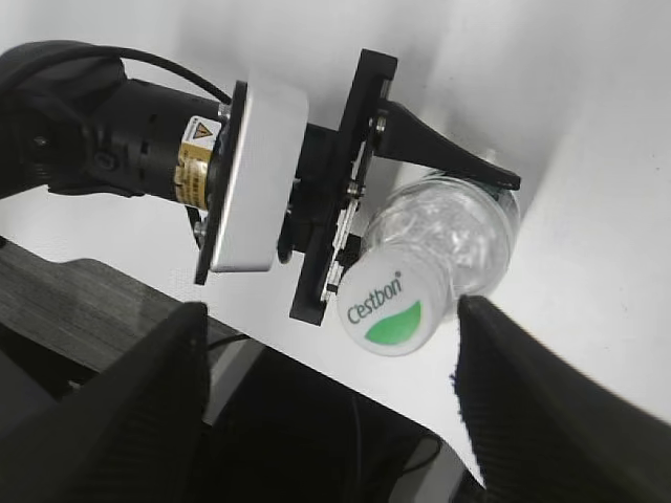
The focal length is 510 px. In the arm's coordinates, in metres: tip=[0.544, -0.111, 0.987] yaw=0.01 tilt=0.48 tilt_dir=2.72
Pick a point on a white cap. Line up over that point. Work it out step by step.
White cap: pixel (392, 293)
Where the gripper would land: (384, 290)
Gap right in the picture ≈ 0.002 m
Gap up in the picture ≈ 0.000 m
Picture right, in the arm's axes = (cos(yaw), sin(yaw)) = (cos(0.01), sin(0.01)) = (1.000, 0.010)
Picture up, in the arm's axes = (-sin(yaw), cos(yaw)) = (-0.010, 1.000)
Move = gap right × picture right + gap up × picture up = 0.002 × (1.000, 0.010) + 0.000 × (-0.010, 1.000) = (0.002, 0.000) m
Goal = tip + move = (0.544, -0.111) + (0.002, 0.000) = (0.546, -0.111) m
Length of the move = √(0.002² + 0.000²) = 0.002 m
Lined up already (within 0.02 m)? 0.002 < 0.02, so yes
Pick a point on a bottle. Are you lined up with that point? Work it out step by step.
Bottle: pixel (438, 243)
Where the gripper would land: (384, 290)
Gap right in the picture ≈ 0.005 m
Gap up in the picture ≈ 0.005 m
Picture right, in the arm's axes = (cos(yaw), sin(yaw)) = (cos(0.01), sin(0.01)) = (1.000, 0.010)
Picture up, in the arm's axes = (-sin(yaw), cos(yaw)) = (-0.010, 1.000)
Move = gap right × picture right + gap up × picture up = 0.005 × (1.000, 0.010) + 0.005 × (-0.010, 1.000) = (0.005, 0.005) m
Goal = tip + move = (0.544, -0.111) + (0.005, 0.005) = (0.549, -0.106) m
Length of the move = √(0.005² + 0.005²) = 0.007 m
Lined up (within 0.02 m)? 0.007 < 0.02, so yes
